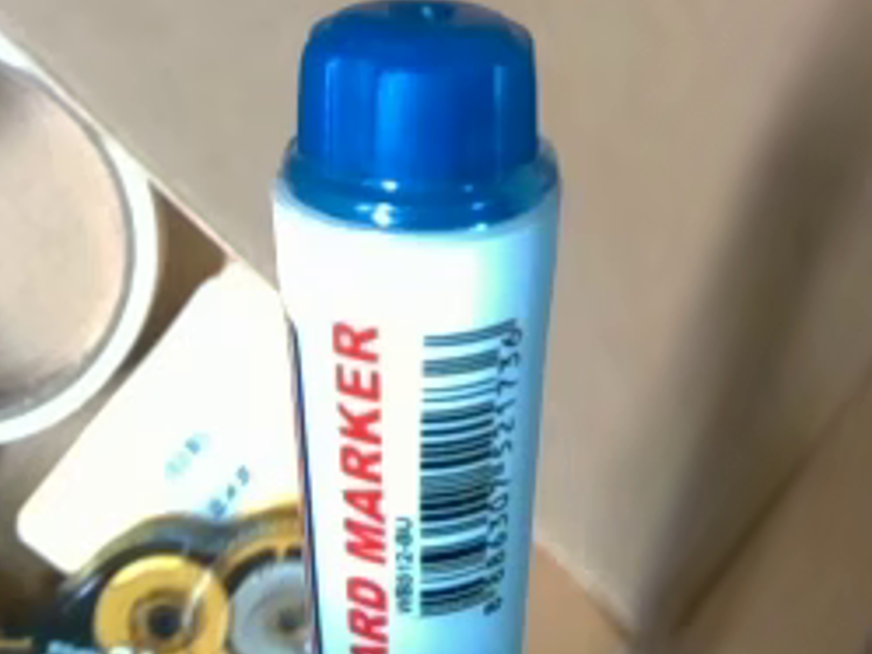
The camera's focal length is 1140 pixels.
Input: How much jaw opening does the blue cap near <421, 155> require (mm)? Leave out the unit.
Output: 12
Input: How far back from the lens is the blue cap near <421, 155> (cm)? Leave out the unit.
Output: 5.6
